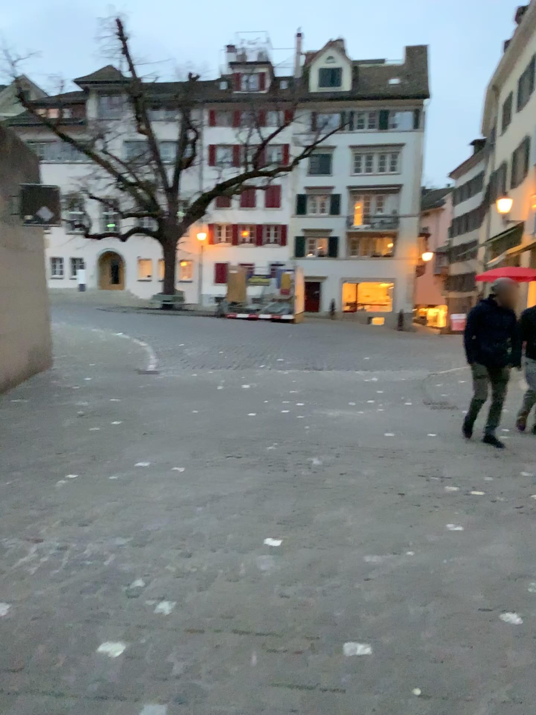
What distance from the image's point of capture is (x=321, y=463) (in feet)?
16.0

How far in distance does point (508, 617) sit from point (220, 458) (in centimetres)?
266

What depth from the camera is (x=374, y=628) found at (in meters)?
2.49

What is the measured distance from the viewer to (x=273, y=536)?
3.39 m

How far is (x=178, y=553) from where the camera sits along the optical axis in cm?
310

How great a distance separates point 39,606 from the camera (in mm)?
2504

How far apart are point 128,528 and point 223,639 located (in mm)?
1214

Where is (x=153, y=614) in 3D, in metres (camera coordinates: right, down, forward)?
(-0.48, 1.12, 2.49)

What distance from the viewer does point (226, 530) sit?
135 inches

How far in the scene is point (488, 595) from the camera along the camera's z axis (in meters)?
2.86

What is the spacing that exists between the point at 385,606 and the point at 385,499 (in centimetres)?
148

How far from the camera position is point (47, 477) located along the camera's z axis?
415cm

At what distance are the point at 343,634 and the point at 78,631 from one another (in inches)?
42.2

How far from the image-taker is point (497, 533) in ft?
11.9

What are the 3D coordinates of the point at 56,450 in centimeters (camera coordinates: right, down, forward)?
(-170, 81, 476)

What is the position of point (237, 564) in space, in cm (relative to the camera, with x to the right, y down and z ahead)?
(-15, 110, 302)
